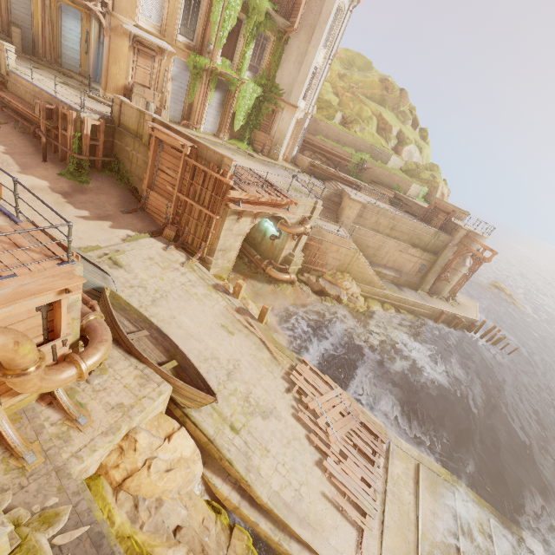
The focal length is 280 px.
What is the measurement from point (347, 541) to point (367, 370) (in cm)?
1001

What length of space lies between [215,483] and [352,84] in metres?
42.9

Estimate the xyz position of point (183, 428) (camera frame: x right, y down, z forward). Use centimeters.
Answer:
(-283, 455, 834)

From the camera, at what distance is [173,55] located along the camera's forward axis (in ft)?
60.4

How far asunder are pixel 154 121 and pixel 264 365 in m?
13.3

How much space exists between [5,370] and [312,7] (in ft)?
88.3

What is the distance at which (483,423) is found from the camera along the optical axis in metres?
18.6

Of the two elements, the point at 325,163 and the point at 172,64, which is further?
the point at 325,163

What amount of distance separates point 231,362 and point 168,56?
65.7 ft

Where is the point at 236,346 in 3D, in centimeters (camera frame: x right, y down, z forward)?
(-182, 305, 1227)

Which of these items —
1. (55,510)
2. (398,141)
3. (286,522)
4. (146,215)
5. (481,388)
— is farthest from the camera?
(398,141)

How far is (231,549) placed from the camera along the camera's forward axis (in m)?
7.60

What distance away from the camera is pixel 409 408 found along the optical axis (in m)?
16.9

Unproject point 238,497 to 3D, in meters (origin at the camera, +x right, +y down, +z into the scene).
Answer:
(-1.22, 6.81, 8.60)

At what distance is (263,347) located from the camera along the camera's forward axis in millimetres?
13180

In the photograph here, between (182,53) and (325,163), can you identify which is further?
(325,163)

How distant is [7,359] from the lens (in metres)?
4.70

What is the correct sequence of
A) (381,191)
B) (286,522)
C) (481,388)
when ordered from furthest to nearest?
(381,191), (481,388), (286,522)

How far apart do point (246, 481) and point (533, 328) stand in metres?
51.5

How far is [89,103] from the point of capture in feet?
52.5

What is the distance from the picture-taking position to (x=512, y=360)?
95.2ft

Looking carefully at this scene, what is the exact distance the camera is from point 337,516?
934 cm

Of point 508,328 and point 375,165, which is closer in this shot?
point 375,165
